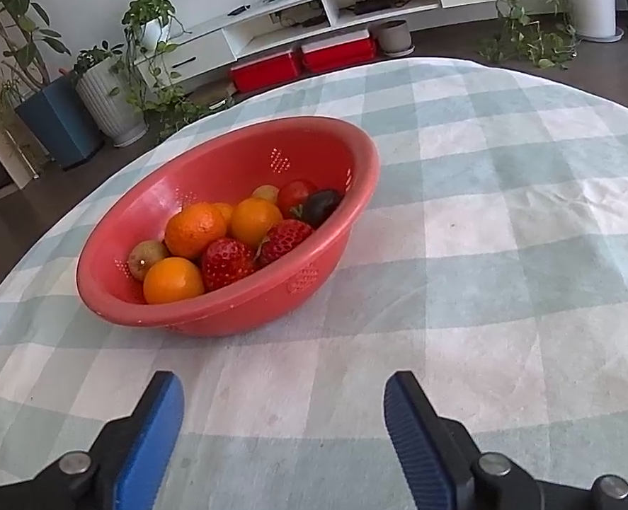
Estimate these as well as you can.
The camera sees pixel (593, 226) at a depth of 0.208 m.
Ranking pixel (90, 151) and pixel (330, 257) by depth, the farther comes out as pixel (90, 151).
Seen from the camera, pixel (544, 489) lies at a depth of 0.069 m.
The camera sees pixel (529, 158) at a depth of 0.271 m.
From the viewpoint of this photo, pixel (98, 34) is 2.039 m away.
In camera coordinates, pixel (540, 21) has a depth of 1.566 m.
